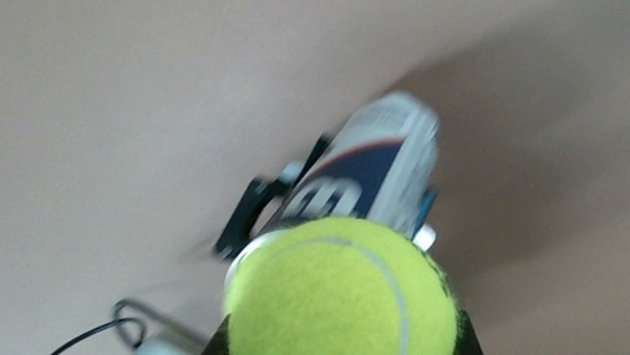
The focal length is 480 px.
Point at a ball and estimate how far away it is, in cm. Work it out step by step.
Position in the image: (344, 314)
Endpoints: (228, 335), (456, 335)
Span in the image = 456 − 228 = 228 px
Real span ≈ 6.2 cm
Distance from the camera = focal length × real span ÷ span in the image = 480 × 6.2 ÷ 228 = 13.1 cm
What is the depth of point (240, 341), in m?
0.126
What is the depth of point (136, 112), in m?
0.462
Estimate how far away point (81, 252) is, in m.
0.555
